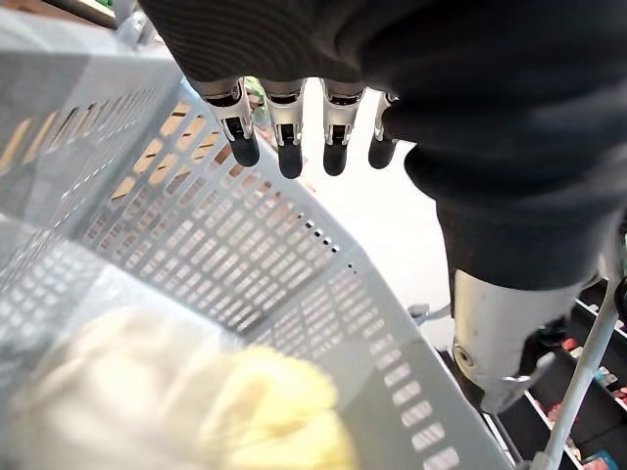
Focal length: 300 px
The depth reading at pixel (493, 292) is 10.9 cm.
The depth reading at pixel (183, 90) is 24.1 cm.
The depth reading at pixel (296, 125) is 14.5 cm.
